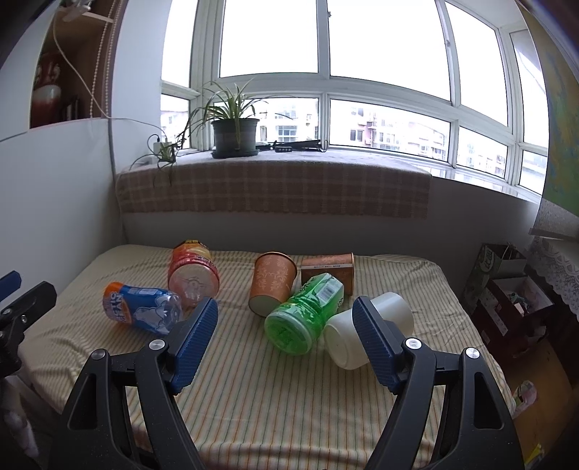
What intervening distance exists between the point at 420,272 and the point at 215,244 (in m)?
0.493

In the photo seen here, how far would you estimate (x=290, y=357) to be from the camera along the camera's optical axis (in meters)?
0.245

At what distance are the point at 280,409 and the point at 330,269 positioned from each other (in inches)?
8.11

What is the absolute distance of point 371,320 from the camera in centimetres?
8.9

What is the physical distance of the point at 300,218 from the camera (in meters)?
0.530

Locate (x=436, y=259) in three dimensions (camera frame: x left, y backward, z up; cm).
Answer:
(-43.1, -53.8, -5.3)

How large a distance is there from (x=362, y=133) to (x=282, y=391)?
1175mm

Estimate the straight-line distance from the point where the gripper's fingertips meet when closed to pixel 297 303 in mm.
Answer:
126

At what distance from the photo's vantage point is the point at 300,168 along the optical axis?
18.91 inches

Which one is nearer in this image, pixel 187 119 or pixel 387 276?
pixel 387 276

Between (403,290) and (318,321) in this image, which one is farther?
(403,290)

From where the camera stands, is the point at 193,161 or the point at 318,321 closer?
the point at 318,321

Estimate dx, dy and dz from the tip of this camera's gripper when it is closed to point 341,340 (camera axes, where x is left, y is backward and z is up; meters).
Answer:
(-0.055, -0.080, -0.066)

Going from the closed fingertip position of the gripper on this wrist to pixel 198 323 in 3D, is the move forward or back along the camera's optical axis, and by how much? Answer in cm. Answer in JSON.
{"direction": "back", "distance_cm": 4.2}

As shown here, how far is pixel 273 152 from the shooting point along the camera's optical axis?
0.688m

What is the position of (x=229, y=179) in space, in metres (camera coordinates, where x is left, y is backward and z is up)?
(0.137, -0.502, 0.146)

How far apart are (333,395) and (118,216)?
72.2cm

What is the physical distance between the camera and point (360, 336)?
0.317ft

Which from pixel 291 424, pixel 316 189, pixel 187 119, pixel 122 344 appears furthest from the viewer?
pixel 187 119

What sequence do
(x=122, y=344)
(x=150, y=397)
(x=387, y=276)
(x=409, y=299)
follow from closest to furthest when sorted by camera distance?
(x=150, y=397)
(x=122, y=344)
(x=409, y=299)
(x=387, y=276)

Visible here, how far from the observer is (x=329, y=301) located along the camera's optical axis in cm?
26.9

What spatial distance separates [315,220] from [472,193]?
455 mm

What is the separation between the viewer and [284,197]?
20.16 inches

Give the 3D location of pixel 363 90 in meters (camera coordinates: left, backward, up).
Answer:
(-0.387, -0.899, 0.767)

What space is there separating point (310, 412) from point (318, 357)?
0.076 metres

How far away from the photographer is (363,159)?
1.750 ft

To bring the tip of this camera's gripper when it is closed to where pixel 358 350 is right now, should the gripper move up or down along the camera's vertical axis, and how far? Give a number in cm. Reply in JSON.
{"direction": "down", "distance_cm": 7.5}
